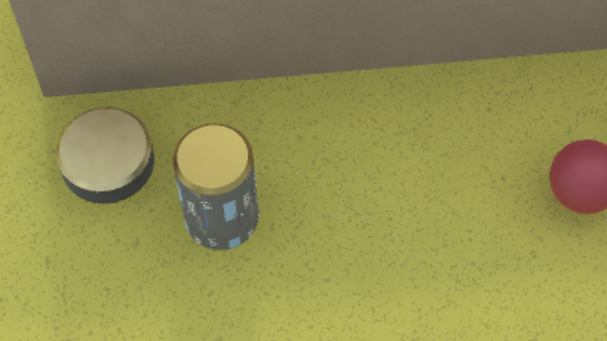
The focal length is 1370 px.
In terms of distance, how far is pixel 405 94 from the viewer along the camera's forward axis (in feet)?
4.23

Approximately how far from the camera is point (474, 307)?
1194 millimetres

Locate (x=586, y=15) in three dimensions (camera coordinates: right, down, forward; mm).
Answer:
(263, -143, 1251)

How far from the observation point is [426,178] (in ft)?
4.10

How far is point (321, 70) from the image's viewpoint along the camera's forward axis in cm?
129.6

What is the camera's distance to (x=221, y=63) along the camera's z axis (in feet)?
4.16

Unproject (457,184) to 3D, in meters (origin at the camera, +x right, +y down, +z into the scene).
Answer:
(0.141, 0.013, 1.247)

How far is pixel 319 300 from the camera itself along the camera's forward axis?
1.20m

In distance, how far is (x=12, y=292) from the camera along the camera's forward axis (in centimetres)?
120.6

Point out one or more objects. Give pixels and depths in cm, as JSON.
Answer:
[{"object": "ball", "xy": [586, 177], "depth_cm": 117.9}, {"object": "can", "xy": [217, 186], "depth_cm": 111.4}]

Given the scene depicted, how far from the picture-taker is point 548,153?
126.0 cm

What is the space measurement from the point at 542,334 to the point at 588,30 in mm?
296
